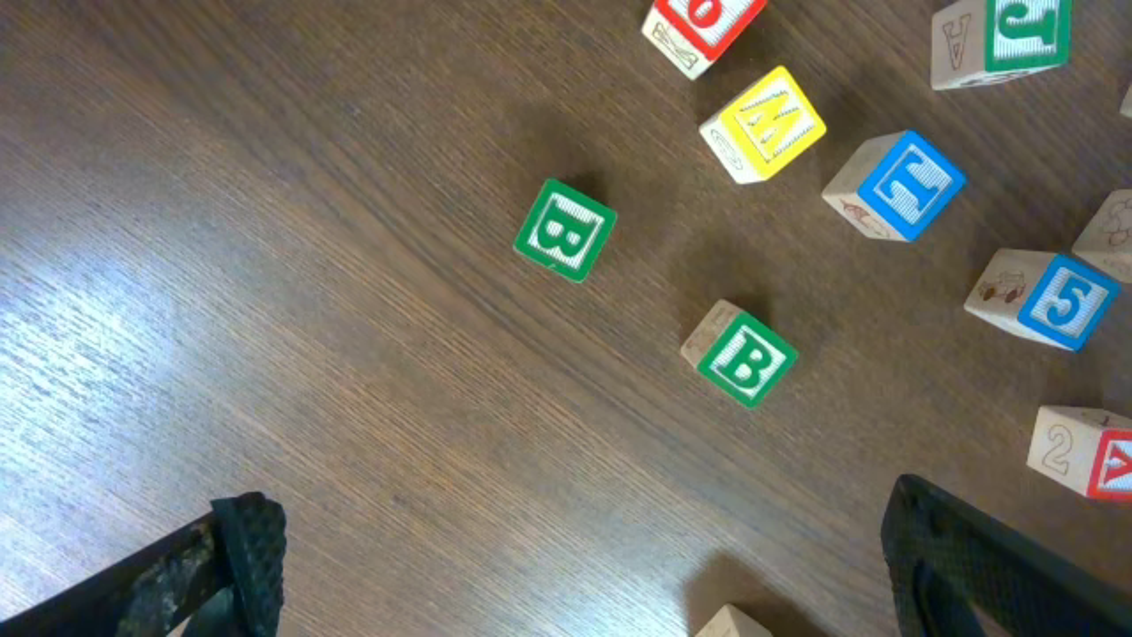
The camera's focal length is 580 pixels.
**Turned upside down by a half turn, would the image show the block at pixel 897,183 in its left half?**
Yes

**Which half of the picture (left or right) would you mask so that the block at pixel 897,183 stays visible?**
Left

